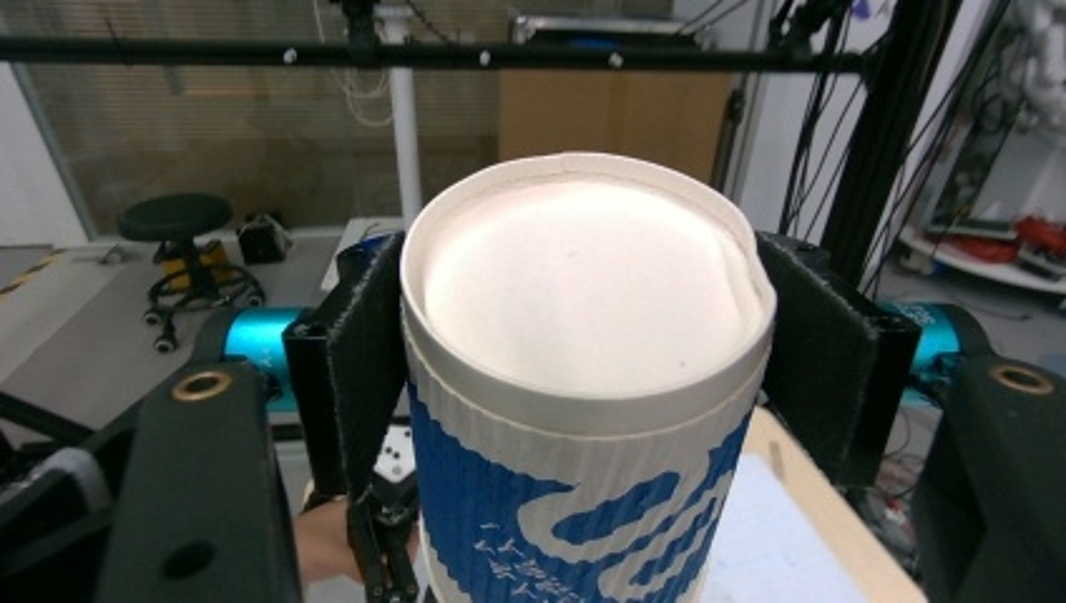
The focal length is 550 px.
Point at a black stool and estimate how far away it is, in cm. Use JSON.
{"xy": [172, 219], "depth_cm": 168.2}
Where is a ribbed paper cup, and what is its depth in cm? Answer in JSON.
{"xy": [589, 295], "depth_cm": 9.2}
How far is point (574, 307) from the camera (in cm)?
9.0
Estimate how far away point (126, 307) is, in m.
2.01
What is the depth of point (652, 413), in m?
0.07
